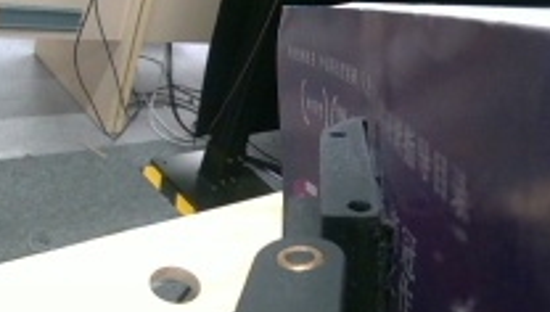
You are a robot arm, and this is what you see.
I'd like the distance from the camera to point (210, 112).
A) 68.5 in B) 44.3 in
A)
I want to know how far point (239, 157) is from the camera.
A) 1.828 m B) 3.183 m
A)
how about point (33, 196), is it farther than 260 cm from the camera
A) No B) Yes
A)
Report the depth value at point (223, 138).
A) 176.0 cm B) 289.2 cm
A)
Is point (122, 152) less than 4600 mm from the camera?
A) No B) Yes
B)
